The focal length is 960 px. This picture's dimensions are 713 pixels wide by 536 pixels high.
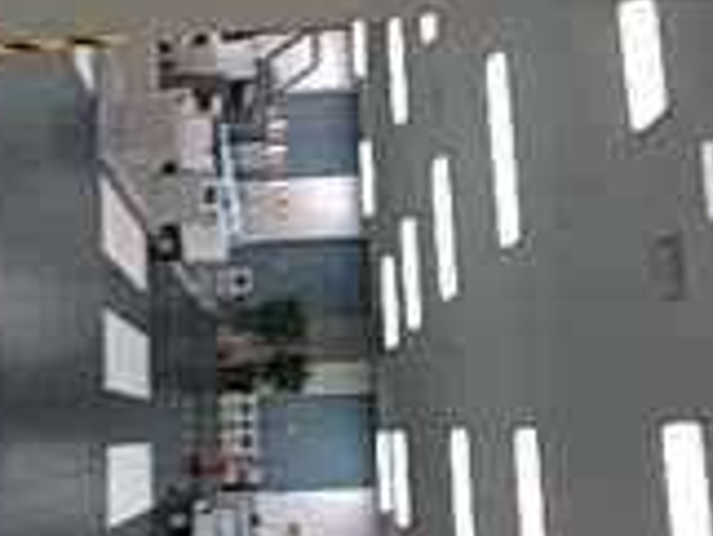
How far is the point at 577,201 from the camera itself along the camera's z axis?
502.6 cm

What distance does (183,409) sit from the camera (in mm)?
10176

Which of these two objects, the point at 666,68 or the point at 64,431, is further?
the point at 64,431

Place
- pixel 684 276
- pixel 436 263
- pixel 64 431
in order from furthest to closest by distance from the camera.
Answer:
pixel 436 263, pixel 64 431, pixel 684 276

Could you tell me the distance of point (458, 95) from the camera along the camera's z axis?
26.715 ft

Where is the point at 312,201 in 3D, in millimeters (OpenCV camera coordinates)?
(-626, -863, 12734)

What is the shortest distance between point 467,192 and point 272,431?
6.247m

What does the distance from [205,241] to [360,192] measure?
421.1cm

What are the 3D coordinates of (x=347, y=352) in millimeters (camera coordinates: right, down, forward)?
(-171, 1147, 13232)

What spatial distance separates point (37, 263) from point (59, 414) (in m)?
0.866

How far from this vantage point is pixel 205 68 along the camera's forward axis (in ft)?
29.767

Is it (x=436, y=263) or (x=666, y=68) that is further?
(x=436, y=263)

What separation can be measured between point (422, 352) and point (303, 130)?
405.2cm

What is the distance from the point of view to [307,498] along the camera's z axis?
13.007 metres

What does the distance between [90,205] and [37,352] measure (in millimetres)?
1705

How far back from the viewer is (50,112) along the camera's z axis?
16.463ft

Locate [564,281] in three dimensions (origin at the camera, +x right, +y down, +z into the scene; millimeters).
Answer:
(1051, 75, 5305)

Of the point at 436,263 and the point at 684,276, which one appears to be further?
the point at 436,263

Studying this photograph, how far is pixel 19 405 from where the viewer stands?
4.159 metres

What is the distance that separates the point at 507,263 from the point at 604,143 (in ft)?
6.626

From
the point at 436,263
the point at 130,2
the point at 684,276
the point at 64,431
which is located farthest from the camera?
the point at 436,263

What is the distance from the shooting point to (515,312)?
642.2 cm

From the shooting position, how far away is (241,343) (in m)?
13.025
